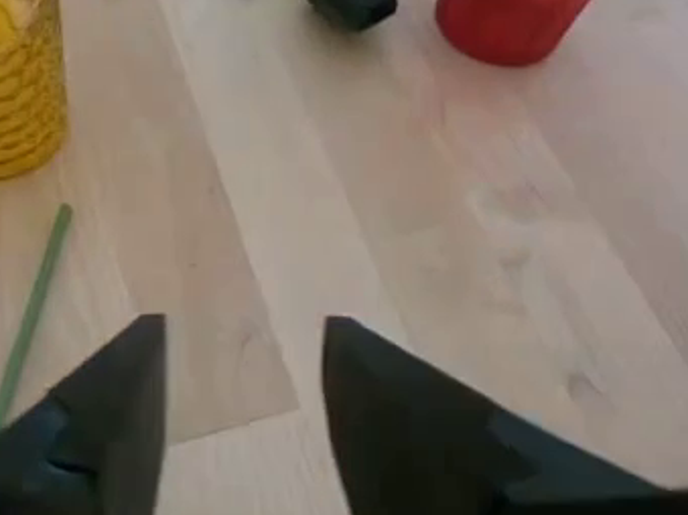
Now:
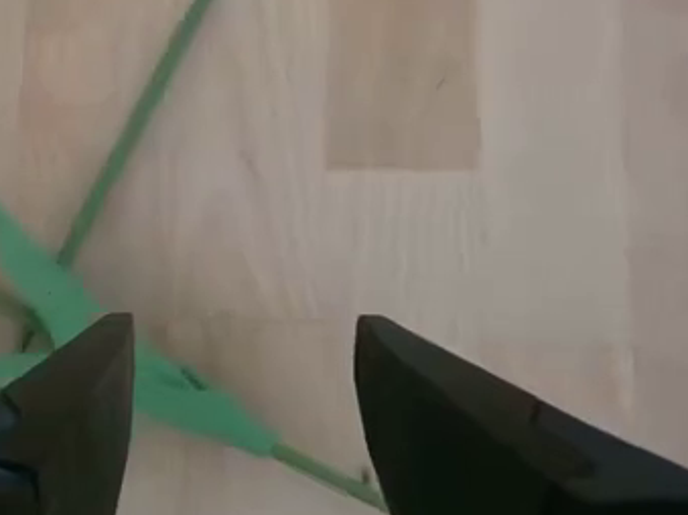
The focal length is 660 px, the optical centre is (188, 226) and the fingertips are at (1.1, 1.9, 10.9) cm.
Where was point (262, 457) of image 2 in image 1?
out of view
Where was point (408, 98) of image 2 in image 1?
[220, 362]
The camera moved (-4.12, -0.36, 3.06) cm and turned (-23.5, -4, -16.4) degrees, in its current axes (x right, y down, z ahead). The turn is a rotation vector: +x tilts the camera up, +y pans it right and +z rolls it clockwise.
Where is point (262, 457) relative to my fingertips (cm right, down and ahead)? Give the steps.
Same point in image 1: out of view, so can't triangulate
Estimated depth ~ 19.2 cm
Right of the camera = (x - centre x) * depth / focal length = (262 - 188) * 19.2 / 660 = 2.2 cm
Down from the camera = (y - centre y) * depth / focal length = (457 - 226) * 19.2 / 660 = 6.7 cm
Offset = (right, down, depth) - fingertips = (2.2, 6.7, 19.2) - (1.1, 1.9, 10.9) = (1.1, 4.8, 8.3) cm
Between the fingers? no
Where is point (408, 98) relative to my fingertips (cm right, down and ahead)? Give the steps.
Same point in image 1: (220, 362)
Lens distortion: small
With the camera's turn undone = (220, 362) rotated by (23.5, 4, 16.4) degrees = (265, 101)
Parallax in x = 265 - 408 = -143 px
Pixels from centre = 265 - 188 = 77 px
Depth = (focal length * move right - pixels from centre * move ahead) / parallax = (660 * (-4.12) - 77 * 3.06) / (-143) = (-2719.2 - 235.62) / (-143) = -2954.82 / (-143) = 20.7 cm
Right of the camera = (x - centre x) * depth / focal length = (408 - 188) * 20.7 / 660 = 6.9 cm
Down from the camera = (y - centre y) * depth / focal length = (98 - 226) * 20.7 / 660 = -4.0 cm
Offset = (right, down, depth) - fingertips = (6.9, -4.0, 20.7) - (1.1, 1.9, 10.9) = (5.8, -5.9, 9.8) cm
Between the fingers? no
